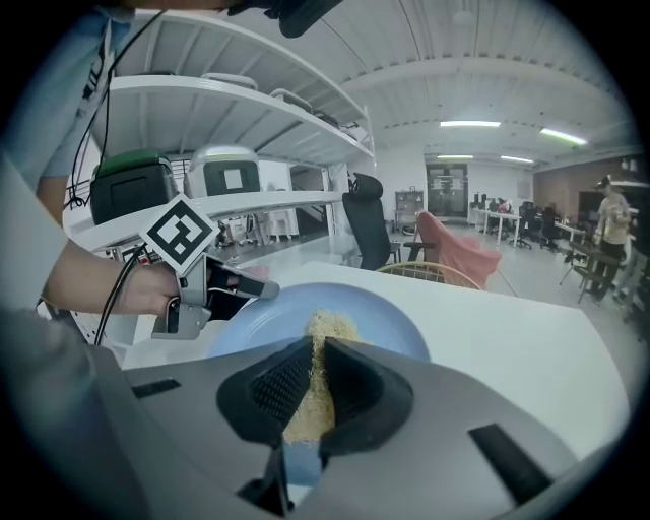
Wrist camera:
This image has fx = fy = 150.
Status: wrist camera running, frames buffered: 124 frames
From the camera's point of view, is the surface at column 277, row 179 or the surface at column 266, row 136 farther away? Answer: the surface at column 277, row 179
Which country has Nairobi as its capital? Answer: Nairobi is the capital of Kenya.
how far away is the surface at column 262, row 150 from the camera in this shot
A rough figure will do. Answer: 92cm
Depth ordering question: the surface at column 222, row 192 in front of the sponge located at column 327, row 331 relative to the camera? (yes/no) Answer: no
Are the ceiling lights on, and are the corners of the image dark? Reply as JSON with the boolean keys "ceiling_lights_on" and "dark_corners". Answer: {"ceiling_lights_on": true, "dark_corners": true}
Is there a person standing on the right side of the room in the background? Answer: Yes, there is.
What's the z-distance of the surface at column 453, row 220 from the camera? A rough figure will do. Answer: 386cm
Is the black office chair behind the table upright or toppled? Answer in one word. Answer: Upright
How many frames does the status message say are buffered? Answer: The status message says 124 frames are buffered.
